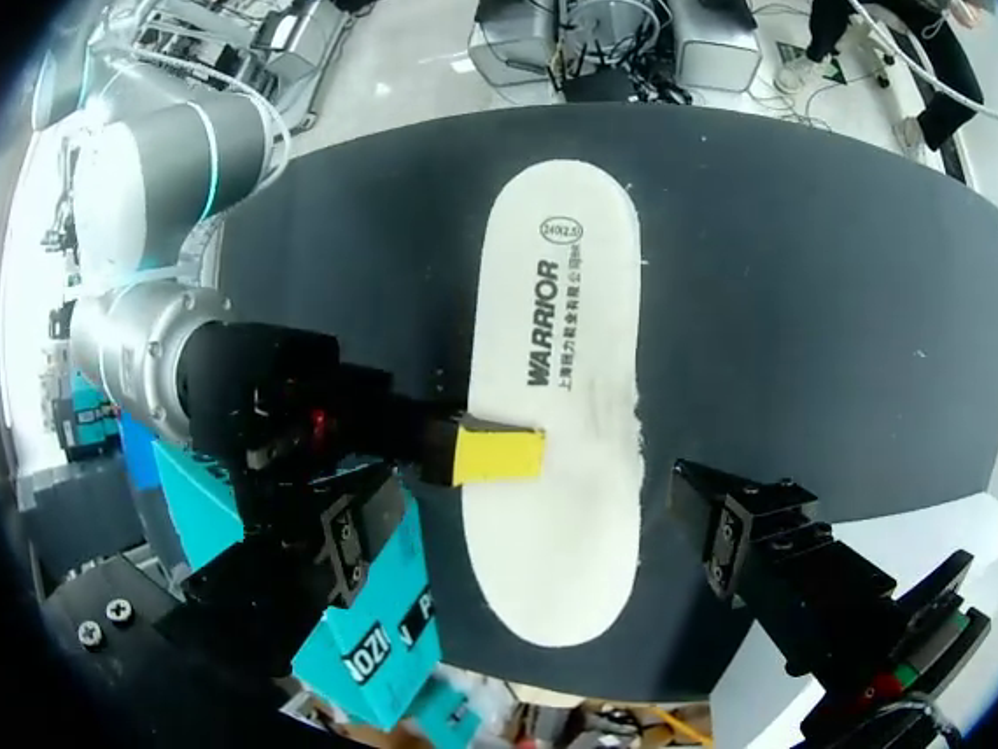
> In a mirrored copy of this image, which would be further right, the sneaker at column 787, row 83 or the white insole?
The white insole.
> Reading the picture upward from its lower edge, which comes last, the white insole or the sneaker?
The sneaker.
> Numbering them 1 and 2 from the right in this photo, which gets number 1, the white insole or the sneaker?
The sneaker.
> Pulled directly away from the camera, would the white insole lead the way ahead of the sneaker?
No.
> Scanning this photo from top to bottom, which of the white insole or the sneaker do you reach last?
The white insole.
